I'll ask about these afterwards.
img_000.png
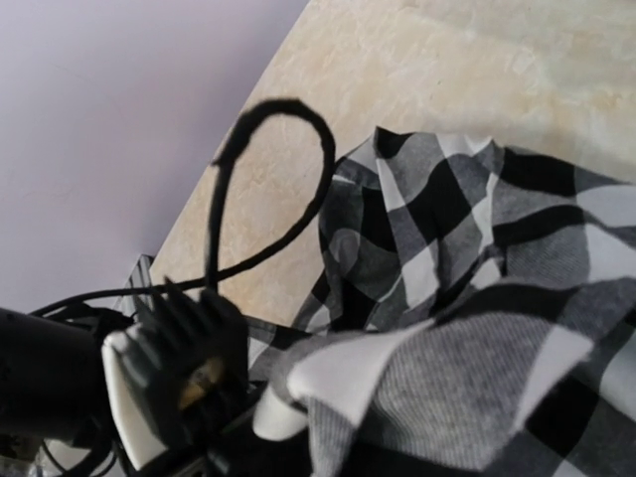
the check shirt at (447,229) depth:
0.290 meters.
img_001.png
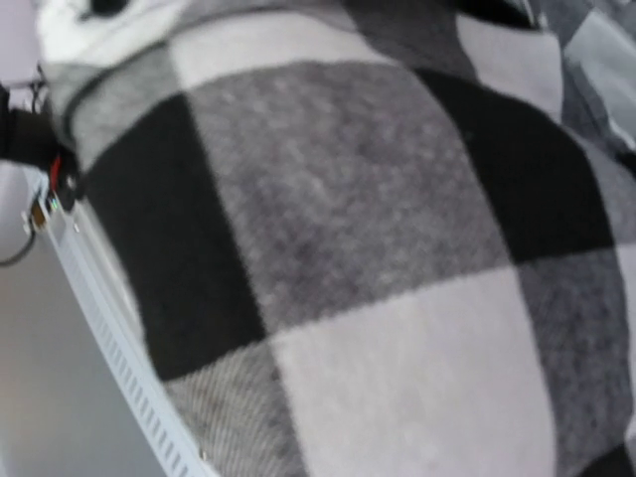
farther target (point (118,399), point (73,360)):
Point (73,360).
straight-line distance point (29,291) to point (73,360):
0.156 meters.
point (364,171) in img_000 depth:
0.349 meters.
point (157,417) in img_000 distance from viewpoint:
0.136 meters.
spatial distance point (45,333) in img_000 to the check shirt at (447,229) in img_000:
0.218 meters.
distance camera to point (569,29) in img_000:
0.289 meters.
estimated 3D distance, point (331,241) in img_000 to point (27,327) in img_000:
0.209 meters.
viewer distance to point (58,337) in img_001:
0.486 meters.
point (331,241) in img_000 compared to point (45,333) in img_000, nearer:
Point (45,333) in img_000.
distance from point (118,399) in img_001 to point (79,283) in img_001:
0.132 meters.
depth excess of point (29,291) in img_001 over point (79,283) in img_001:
0.094 meters.
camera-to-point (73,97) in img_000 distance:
0.568 meters.
